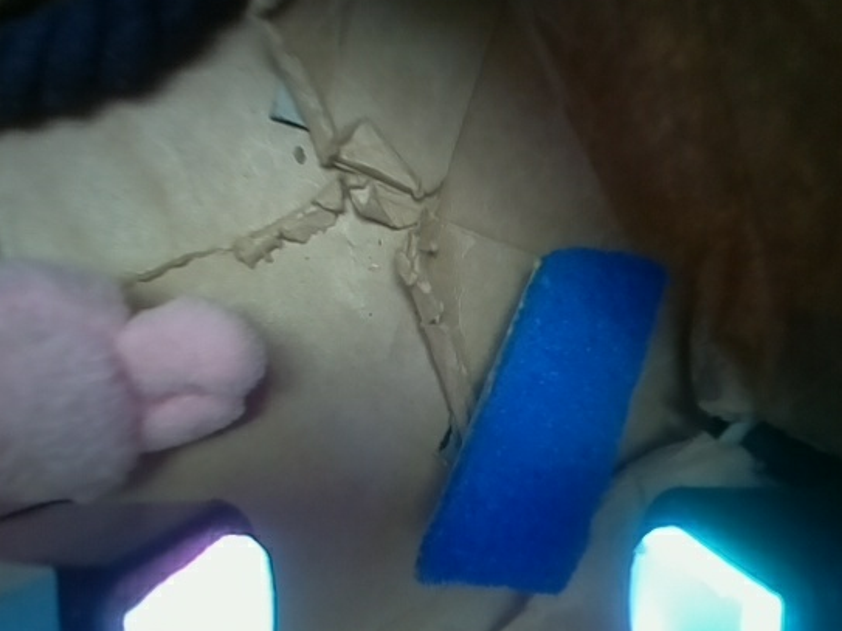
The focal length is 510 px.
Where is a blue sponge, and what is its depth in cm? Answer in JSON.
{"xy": [532, 472], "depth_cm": 9.6}
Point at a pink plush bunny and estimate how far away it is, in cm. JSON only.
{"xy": [78, 386], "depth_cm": 7.3}
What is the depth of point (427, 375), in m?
0.114
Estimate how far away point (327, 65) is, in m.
0.102
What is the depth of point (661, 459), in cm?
11.4
